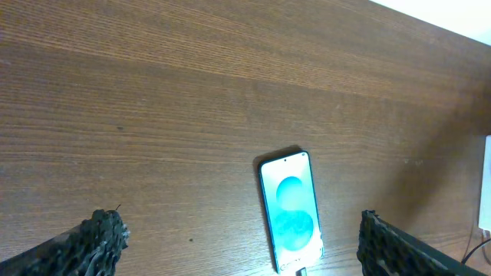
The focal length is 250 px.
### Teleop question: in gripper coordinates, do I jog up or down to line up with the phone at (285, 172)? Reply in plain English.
In the tool frame, pointing straight at the phone at (285, 172) requires the gripper to move down.

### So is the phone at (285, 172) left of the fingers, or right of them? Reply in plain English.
From the hand's current position, the phone at (285, 172) is to the right.

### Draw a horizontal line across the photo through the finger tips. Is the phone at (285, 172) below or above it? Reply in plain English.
In the photo, the phone at (285, 172) is above the finger tips.

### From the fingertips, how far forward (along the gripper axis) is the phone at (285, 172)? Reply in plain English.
Counting only the direction the gripper points, the phone at (285, 172) is ahead of the jaw tips by 7.7 inches.

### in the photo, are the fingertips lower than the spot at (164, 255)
No.

